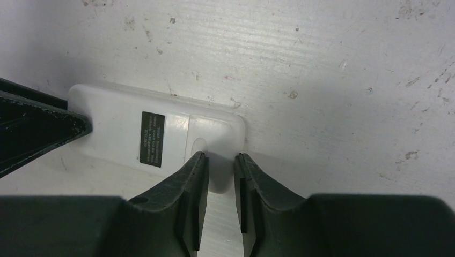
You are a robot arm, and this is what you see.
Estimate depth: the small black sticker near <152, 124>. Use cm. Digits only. 15.5
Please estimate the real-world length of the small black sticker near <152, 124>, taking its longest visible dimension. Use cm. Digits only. 3.6
